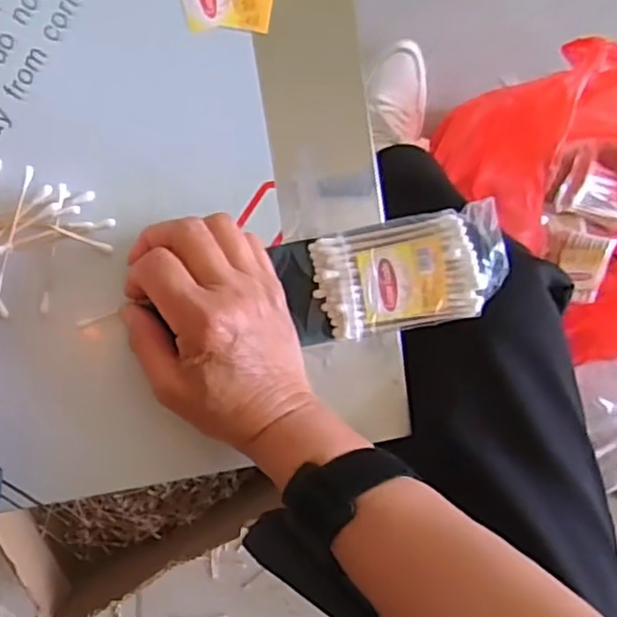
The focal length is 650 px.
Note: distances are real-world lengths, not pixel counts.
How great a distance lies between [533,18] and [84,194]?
2.366 ft

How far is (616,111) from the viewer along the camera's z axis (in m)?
0.74

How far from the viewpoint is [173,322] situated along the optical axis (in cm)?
32.0

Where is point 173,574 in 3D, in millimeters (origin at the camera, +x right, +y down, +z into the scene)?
(-184, 363, 826)

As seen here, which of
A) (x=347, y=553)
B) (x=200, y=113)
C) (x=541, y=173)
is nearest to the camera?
(x=347, y=553)

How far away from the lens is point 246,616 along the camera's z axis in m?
0.83

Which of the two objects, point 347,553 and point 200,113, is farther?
point 200,113

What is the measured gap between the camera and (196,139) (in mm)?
373

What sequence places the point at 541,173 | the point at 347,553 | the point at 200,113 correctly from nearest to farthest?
the point at 347,553 → the point at 200,113 → the point at 541,173

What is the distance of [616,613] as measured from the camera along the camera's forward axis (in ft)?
1.24

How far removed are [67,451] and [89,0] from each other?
253 mm

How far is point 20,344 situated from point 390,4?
750mm

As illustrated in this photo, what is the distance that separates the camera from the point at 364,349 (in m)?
0.40

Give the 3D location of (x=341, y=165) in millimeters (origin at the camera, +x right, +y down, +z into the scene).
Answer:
(12, -77, 392)

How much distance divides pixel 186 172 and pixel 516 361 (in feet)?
0.70

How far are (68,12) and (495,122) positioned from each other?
0.49 m

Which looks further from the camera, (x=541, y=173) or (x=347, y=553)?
(x=541, y=173)

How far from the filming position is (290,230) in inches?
15.16

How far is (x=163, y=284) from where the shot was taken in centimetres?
32.1

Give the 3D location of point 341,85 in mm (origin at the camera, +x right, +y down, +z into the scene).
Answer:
(11, -121, 396)

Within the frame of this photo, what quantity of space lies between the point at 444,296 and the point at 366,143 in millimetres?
97

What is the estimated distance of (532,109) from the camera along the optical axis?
71.9 cm
